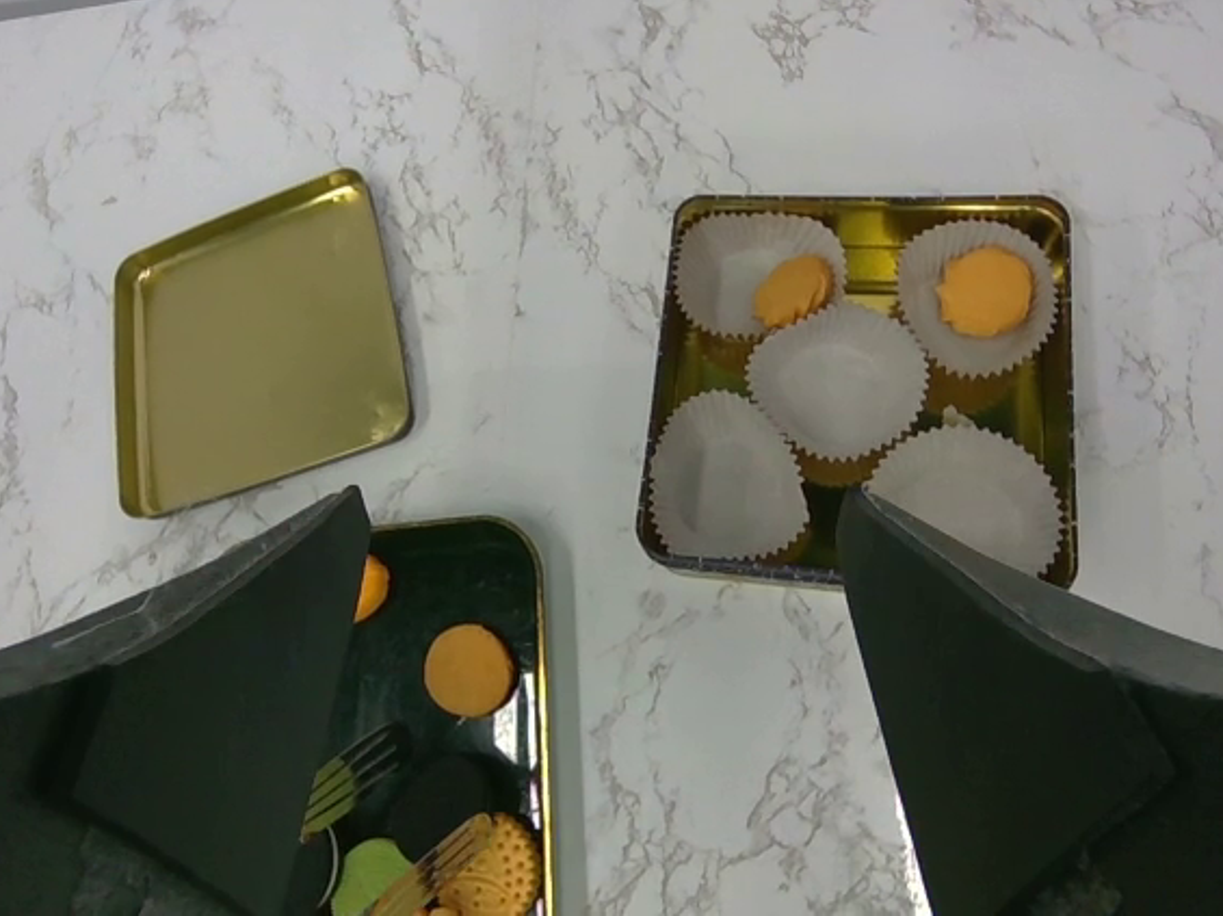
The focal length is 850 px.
Accounting for perspective, the smaller of the gold tin at pixel 258,343 and the paper cup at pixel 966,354 is the paper cup.
The side of the image the gold tin at pixel 258,343 must move toward to reach the paper cup is the right.
